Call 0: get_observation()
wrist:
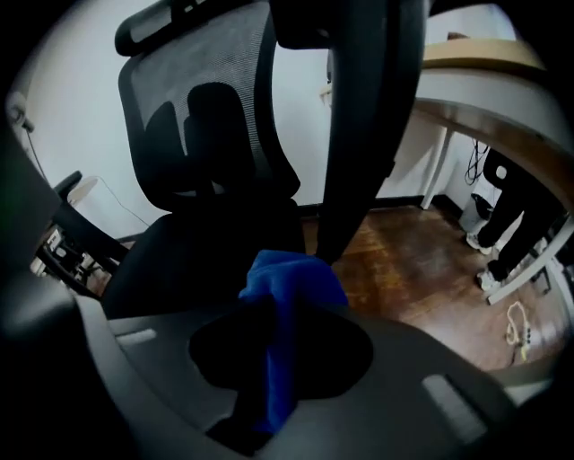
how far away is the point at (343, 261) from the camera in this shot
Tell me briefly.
54.0 cm from the camera.
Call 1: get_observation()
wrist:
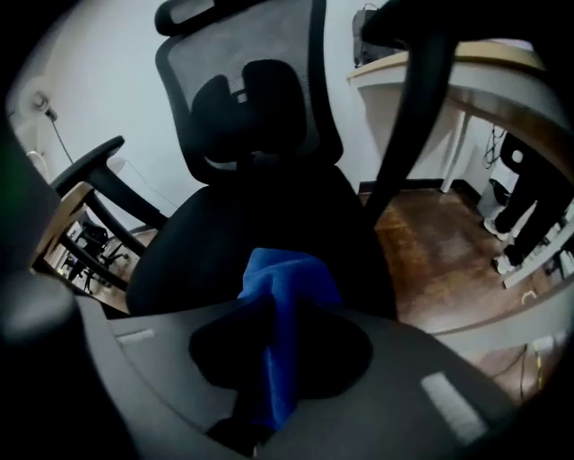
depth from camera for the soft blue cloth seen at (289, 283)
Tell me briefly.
It's roughly 10.0 cm from the lens.
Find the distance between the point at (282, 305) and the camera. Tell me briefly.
About 9.3 cm from the camera.
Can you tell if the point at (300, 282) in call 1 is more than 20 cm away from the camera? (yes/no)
No.
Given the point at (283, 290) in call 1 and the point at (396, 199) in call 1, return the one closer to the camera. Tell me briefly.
The point at (283, 290) in call 1 is closer.
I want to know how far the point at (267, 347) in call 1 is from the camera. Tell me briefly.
It's roughly 8.4 cm from the lens.
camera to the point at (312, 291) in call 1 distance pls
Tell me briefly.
Close to 10.3 cm.
